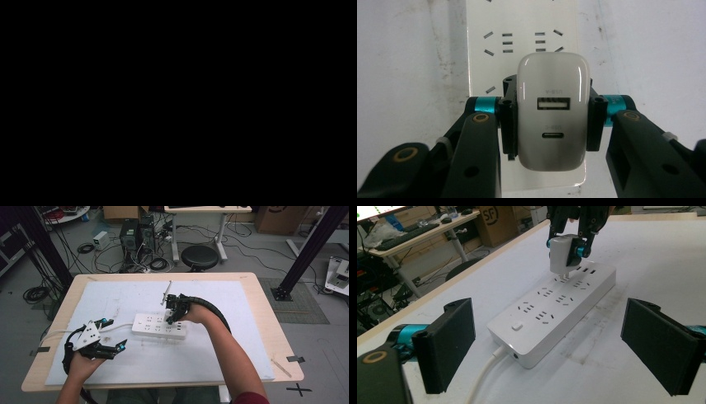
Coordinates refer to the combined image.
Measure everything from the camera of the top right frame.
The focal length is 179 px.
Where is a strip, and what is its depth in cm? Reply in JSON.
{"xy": [522, 25], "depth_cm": 13.7}
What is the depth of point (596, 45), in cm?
16.9
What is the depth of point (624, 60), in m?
0.170
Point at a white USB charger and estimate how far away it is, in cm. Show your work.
Location: (551, 111)
Opposite edges: (553, 52), (553, 171)
Size in the image = 171 - 52 = 119 px
True size: about 5.9 cm
Depth = focal length * true size / size in the image = 179 * 5.9 / 119 = 8.9 cm
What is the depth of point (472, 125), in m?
0.071
